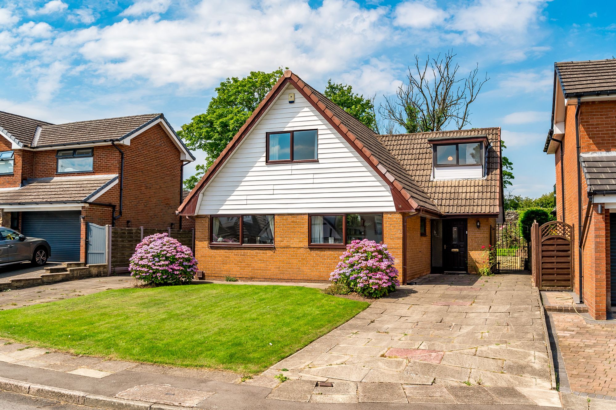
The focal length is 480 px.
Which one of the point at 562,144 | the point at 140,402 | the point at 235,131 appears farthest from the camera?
the point at 235,131

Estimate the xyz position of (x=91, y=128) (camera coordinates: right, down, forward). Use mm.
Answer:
(-10926, -3870, 24469)

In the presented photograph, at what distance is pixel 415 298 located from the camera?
13398 millimetres

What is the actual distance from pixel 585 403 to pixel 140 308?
9830mm

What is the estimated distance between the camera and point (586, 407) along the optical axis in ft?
19.8

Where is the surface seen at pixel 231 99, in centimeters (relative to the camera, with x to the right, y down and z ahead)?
(-589, -812, 3725)

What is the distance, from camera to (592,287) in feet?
36.3

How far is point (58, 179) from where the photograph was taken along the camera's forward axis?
23219 millimetres

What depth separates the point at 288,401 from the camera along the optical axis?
20.6 feet

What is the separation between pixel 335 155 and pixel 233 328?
854 cm

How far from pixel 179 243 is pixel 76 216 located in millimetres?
7788

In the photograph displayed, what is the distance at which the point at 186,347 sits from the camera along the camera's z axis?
8648 mm

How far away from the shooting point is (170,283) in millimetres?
16297

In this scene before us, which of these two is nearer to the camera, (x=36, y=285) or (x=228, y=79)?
(x=36, y=285)

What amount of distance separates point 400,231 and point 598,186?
6254 mm

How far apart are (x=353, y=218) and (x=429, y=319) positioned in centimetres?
624

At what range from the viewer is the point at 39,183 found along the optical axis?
914 inches

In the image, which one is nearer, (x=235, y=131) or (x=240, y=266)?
(x=240, y=266)

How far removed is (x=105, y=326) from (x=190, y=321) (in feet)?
5.96

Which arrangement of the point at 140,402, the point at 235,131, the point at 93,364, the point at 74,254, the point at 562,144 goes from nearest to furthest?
the point at 140,402
the point at 93,364
the point at 562,144
the point at 74,254
the point at 235,131

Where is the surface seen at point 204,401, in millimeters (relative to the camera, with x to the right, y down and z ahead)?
(-1342, 2550, 6266)

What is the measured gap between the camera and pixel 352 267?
13.8 metres

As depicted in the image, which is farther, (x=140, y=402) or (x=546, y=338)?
(x=546, y=338)
